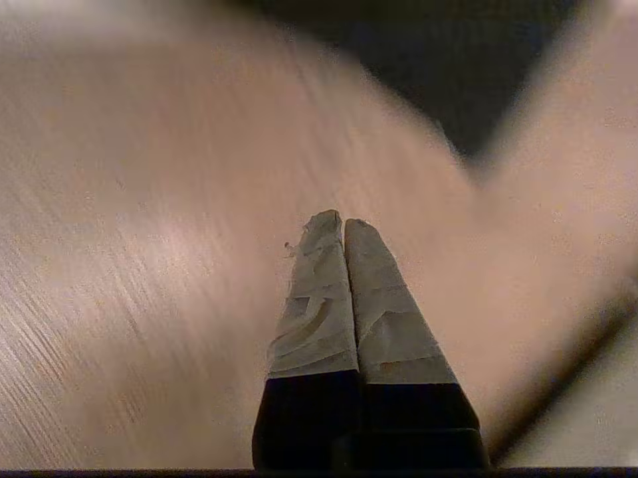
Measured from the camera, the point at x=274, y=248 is 39 centimeters away.
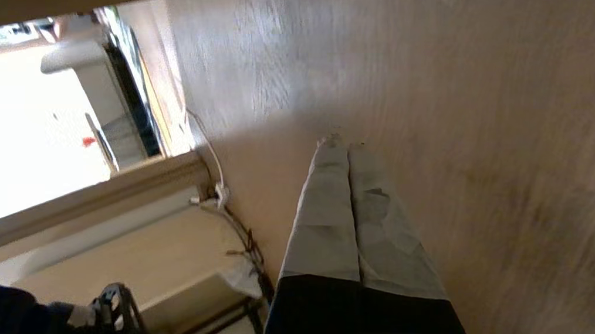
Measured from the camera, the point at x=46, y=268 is 131 centimeters away.
